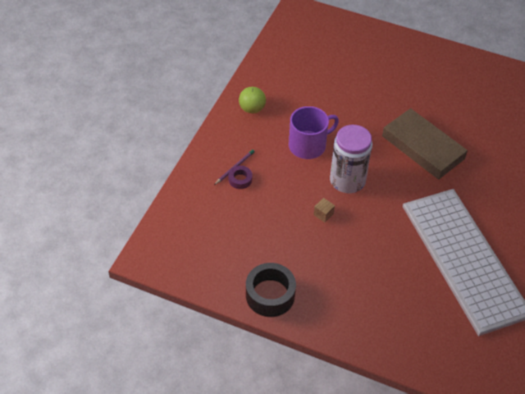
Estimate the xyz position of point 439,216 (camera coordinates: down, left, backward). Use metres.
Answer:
(0.044, -0.400, -2.022)

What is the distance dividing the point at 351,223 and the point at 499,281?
1.143 feet

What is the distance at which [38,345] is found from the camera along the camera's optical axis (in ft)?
8.324

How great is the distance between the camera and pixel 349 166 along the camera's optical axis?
6.545 feet

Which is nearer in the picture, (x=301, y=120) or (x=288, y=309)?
(x=288, y=309)

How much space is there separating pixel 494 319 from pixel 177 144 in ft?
4.741

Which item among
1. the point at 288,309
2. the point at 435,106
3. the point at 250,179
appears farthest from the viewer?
the point at 435,106

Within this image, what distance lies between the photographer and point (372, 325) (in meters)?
1.866

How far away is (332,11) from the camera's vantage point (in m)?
2.466

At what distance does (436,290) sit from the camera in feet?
6.300

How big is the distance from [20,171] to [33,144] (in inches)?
4.84

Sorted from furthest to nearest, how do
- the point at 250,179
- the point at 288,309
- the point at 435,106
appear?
the point at 435,106 > the point at 250,179 > the point at 288,309

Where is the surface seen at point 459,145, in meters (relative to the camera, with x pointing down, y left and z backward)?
(-0.122, -0.471, -2.130)

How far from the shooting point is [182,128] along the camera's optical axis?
305.1 centimetres

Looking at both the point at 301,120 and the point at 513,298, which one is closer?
the point at 513,298

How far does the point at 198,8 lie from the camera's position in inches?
135.01

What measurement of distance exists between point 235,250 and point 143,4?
1743 millimetres

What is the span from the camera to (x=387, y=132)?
7.092 feet

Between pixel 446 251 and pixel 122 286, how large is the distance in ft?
3.569

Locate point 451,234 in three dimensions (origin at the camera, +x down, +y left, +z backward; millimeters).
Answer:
(83, -422, -1991)

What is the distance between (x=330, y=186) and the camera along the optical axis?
6.855 ft

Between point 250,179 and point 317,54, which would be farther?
point 317,54

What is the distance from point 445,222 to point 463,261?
0.108m
